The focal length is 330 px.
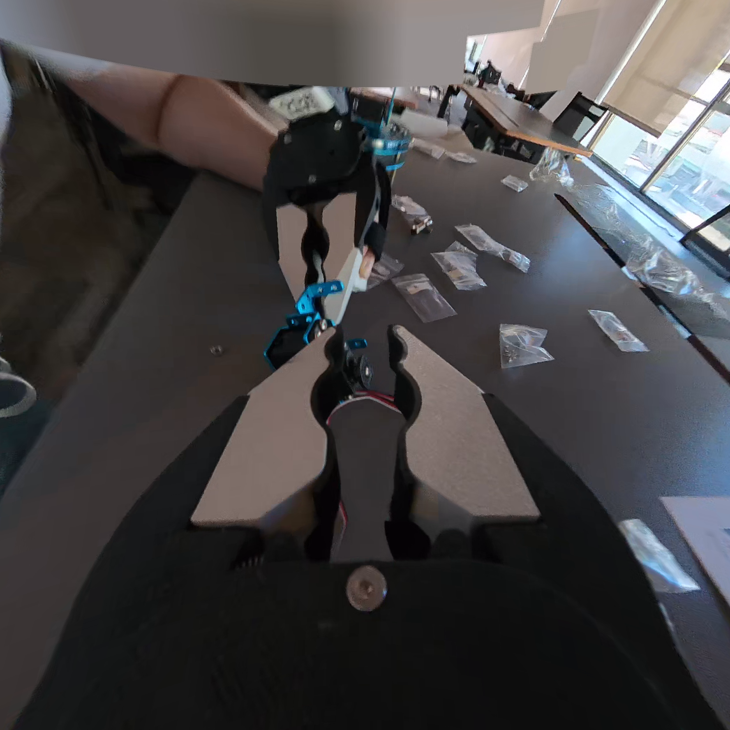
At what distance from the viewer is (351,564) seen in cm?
5.4

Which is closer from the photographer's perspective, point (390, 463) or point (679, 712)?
point (679, 712)

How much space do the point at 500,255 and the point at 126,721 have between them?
45.8 cm

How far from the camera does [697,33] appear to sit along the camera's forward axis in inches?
117.73

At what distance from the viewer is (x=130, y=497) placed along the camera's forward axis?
0.551 feet

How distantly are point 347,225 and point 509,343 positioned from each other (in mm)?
182

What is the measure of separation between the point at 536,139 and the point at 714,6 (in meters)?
2.649

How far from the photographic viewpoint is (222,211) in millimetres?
339

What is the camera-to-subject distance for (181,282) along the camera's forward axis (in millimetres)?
265

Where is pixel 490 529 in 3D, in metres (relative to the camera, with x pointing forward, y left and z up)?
(0.062, -0.024, -0.031)

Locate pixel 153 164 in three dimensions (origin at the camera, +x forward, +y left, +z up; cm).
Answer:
(153.3, 97.5, 93.3)

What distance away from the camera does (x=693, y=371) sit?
1.142 ft

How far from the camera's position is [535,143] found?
2433mm

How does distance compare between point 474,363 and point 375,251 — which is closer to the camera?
point 375,251

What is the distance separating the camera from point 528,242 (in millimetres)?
458

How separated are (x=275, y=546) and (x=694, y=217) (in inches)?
184.63

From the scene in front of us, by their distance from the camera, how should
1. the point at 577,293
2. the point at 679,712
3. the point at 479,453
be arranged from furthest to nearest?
1. the point at 577,293
2. the point at 479,453
3. the point at 679,712

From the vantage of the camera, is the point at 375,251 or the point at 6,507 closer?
the point at 6,507

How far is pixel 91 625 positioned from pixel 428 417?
72mm

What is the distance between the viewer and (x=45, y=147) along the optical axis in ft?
7.094

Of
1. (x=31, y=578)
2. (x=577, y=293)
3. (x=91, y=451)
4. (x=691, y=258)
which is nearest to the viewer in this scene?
(x=31, y=578)

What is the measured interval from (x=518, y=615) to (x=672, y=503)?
0.280 meters

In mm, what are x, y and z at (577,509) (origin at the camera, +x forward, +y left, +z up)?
(65, -42, -28)
